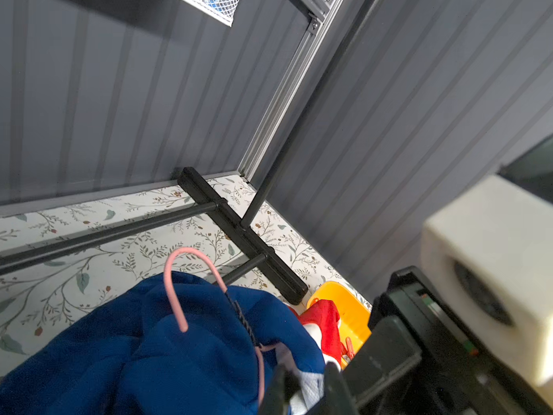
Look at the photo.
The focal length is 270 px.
<question>Shift needed to aim at the white basket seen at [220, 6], excluding any forward motion in inches?</question>
<answer>Adjust 3.9 inches to the left and 6.4 inches up.</answer>
<question>What's the sideways correction so the jaws line up with the blue cloth seen at [130, 391] in inches?</question>
<answer>Probably 4.0 inches to the left.</answer>
<question>Forward distance along the gripper's pointing direction, fingertips to the blue cloth seen at [130, 391] in inches?</question>
<answer>Around 1.4 inches forward.</answer>
